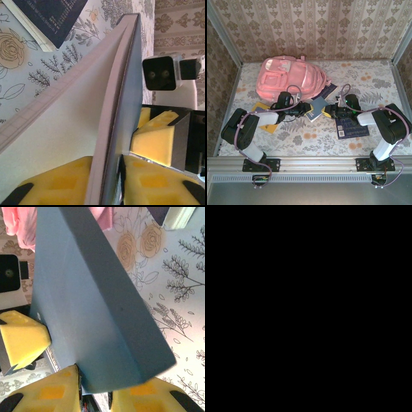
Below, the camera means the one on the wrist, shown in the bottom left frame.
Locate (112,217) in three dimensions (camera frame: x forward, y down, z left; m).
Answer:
(0.195, -0.108, -0.011)

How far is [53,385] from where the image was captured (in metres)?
0.069

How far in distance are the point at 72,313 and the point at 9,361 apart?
82 mm

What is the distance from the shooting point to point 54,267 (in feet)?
0.259

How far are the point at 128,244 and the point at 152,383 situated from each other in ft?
0.465

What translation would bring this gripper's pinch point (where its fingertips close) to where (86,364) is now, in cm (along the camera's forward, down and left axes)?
(-1.6, -1.0, 0.3)

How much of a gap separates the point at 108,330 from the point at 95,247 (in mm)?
30

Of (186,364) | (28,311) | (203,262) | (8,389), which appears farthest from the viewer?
(8,389)

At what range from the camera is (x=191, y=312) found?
11.7 cm

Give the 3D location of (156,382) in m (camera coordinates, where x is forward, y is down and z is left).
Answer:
(0.070, 0.030, -0.022)

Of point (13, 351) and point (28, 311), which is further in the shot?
point (28, 311)

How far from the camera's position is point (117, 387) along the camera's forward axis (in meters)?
0.058

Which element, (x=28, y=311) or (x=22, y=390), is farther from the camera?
(x=28, y=311)

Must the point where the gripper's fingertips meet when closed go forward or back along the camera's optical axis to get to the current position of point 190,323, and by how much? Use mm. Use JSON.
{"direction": "forward", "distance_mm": 26}

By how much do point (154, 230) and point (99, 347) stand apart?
4.60 inches

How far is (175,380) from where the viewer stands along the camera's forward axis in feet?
0.460

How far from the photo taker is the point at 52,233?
7.2cm

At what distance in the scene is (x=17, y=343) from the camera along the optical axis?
0.403 feet

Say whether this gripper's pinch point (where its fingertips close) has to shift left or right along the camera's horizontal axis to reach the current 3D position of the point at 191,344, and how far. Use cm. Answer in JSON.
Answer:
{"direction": "right", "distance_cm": 6.7}

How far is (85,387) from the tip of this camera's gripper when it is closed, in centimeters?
1.0

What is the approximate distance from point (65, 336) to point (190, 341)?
0.289 feet

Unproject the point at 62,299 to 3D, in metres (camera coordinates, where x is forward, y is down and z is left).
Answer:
(0.082, -0.005, 0.020)

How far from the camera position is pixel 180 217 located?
10.3cm

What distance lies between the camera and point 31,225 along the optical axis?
0.685 ft

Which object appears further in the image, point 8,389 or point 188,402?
point 8,389

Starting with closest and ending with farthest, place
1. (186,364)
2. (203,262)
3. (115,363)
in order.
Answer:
(115,363), (203,262), (186,364)

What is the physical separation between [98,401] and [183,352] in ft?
1.004
